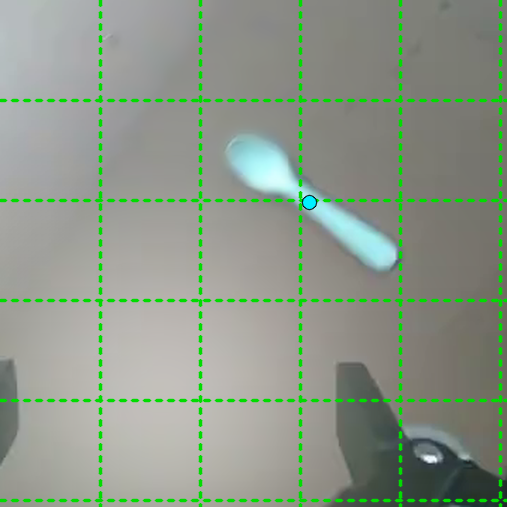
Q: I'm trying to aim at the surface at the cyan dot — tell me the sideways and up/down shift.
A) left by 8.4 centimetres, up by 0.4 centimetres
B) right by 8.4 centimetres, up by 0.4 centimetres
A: B)
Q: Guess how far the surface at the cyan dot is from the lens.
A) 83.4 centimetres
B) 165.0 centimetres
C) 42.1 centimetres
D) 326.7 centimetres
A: C)
